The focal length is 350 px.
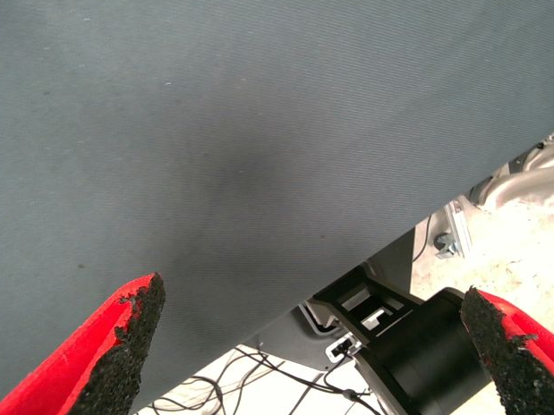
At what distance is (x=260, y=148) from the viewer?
15.7 cm

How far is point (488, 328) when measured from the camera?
0.283 feet

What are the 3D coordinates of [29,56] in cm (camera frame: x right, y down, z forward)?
(-8.8, -5.4, 12.5)

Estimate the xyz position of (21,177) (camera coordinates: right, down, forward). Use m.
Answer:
(-0.098, -0.011, 0.133)

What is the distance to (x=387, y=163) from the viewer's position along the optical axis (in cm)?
17.8

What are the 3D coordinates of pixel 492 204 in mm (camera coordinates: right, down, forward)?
(767, -11, 1215)

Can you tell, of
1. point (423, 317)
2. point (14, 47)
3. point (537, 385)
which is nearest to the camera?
point (537, 385)

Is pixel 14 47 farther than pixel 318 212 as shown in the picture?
No

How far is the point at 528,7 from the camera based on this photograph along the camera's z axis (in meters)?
0.18

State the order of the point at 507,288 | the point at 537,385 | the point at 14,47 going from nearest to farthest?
the point at 537,385 → the point at 14,47 → the point at 507,288

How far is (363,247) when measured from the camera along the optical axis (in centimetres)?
18.6

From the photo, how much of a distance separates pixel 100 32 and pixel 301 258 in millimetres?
129

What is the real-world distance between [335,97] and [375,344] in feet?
1.29

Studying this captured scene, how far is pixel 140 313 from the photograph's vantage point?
0.08 m

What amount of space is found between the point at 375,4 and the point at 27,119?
0.498 feet

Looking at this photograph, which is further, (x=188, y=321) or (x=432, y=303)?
(x=432, y=303)

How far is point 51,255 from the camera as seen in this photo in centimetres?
14.3

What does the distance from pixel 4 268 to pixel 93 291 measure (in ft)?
0.11

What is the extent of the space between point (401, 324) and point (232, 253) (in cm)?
38.2

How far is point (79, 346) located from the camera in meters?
0.07

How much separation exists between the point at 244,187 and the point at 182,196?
0.03 meters

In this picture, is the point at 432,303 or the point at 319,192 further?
the point at 432,303

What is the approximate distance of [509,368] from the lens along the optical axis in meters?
0.08
